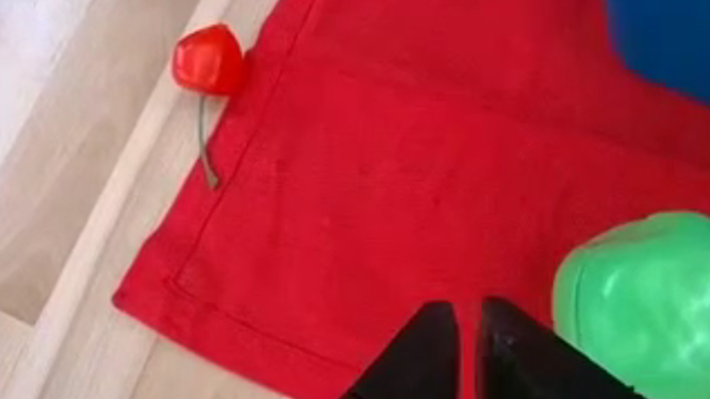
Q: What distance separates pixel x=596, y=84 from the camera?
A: 22.4 cm.
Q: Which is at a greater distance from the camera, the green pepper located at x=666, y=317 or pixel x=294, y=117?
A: Pixel x=294, y=117.
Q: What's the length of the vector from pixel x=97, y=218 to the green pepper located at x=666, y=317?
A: 18.4 cm.
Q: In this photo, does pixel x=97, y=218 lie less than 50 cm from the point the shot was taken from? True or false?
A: True.
